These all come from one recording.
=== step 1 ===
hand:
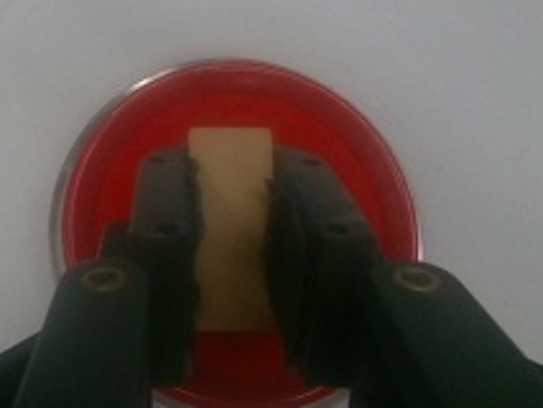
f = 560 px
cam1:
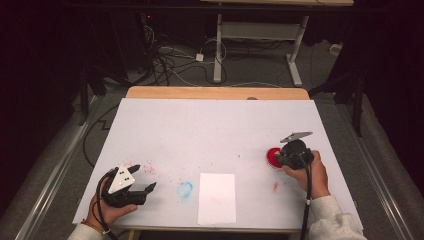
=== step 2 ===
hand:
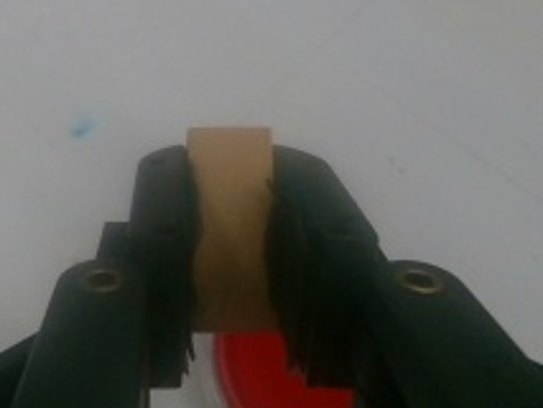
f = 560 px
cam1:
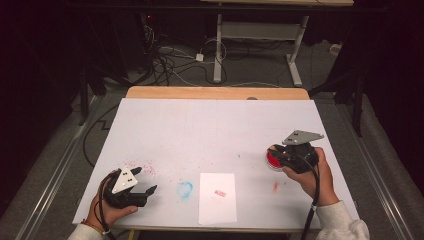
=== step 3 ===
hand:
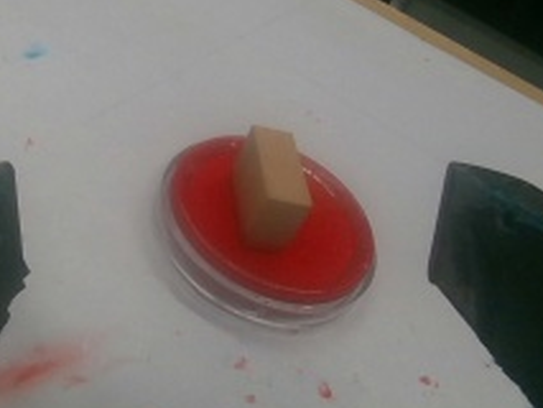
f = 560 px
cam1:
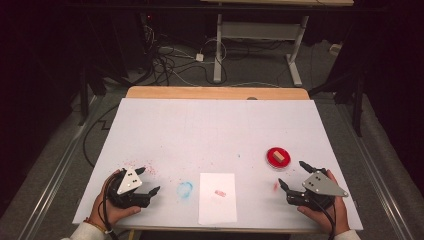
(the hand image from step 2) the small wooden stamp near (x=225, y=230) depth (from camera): 10 cm
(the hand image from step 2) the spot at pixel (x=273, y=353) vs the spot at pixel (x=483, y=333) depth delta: 12 cm
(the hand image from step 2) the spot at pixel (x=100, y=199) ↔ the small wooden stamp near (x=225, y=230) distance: 13 cm
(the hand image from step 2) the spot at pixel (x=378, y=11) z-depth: 30 cm
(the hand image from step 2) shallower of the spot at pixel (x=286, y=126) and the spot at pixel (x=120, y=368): The spot at pixel (x=120, y=368)
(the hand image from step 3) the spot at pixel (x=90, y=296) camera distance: 16 cm
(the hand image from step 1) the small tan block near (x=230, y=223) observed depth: 9 cm
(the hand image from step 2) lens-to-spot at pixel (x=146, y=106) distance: 24 cm
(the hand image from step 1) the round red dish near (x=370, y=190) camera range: 13 cm
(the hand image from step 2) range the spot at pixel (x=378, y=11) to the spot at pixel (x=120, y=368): 28 cm
